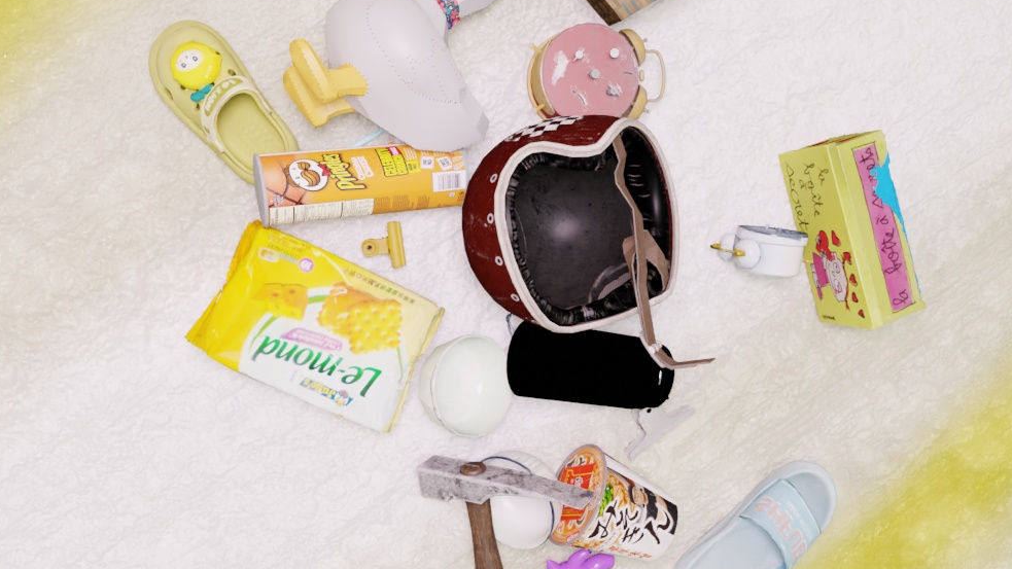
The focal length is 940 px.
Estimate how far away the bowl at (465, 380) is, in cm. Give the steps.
Opposite edges: (470, 335), (470, 437)
Physical span parallel to the image plane ≈ 11.6 cm
Span in the image = 437 - 335 = 102 px
Distance from the camera = focal length × physical span / span in the image = 940 × 11.6 / 102 = 106.9 cm
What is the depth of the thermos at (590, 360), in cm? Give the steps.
Opposite edges: (507, 357), (674, 377)
Physical span parallel to the image plane ≈ 19.3 cm
Span in the image = √((674 - 507)² + (377 - 357)²) = 168 px
Distance from the camera = focal length × physical span / span in the image = 940 × 19.3 / 168 = 108.0 cm
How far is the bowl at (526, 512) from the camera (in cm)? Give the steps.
Opposite edges: (520, 451), (520, 550)
Physical span parallel to the image plane ≈ 11.6 cm
Span in the image = 550 - 451 = 99 px
Distance from the camera = focal length × physical span / span in the image = 940 × 11.6 / 99 = 110.1 cm
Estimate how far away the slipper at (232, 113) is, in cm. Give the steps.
Opposite edges: (151, 48), (253, 183)
Physical span parallel to the image plane ≈ 17.6 cm
Span in the image = √((253 - 151)² + (183 - 48)²) = 169 px
Distance from the camera = focal length × physical span / span in the image = 940 × 17.6 / 169 = 97.9 cm
